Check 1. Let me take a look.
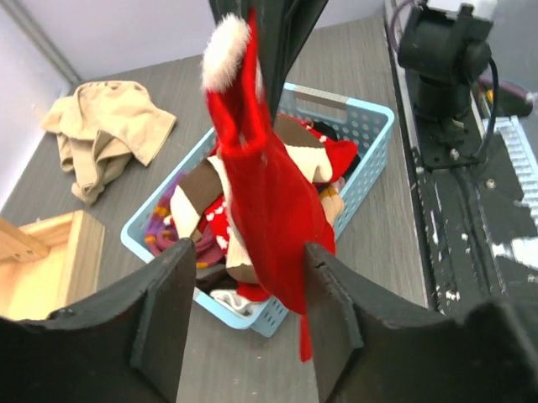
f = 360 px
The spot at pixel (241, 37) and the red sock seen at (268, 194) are 2 inches apart.
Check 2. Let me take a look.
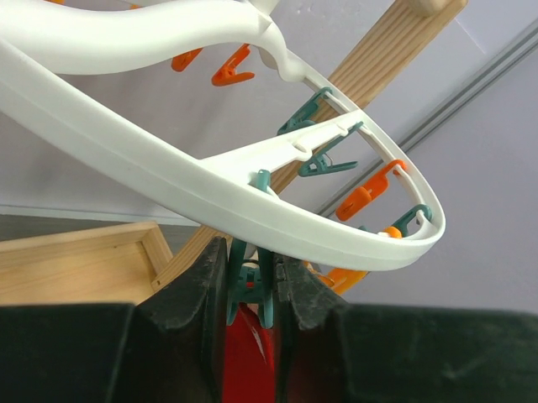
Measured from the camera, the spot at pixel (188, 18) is 7 inches away.
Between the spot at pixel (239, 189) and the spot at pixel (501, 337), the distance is 3 inches.
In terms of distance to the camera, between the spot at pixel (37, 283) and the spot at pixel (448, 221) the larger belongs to the spot at pixel (448, 221).
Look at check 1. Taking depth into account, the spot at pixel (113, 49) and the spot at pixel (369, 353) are 36 inches apart.
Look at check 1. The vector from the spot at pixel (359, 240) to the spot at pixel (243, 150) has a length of 14 inches.
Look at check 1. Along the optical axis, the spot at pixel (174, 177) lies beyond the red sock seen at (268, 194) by 13 inches.
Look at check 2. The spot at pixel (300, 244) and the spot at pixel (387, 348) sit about 3 inches from each other.
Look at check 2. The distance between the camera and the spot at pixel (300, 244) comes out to 4 inches.
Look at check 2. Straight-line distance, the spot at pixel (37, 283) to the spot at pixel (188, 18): 19 inches.
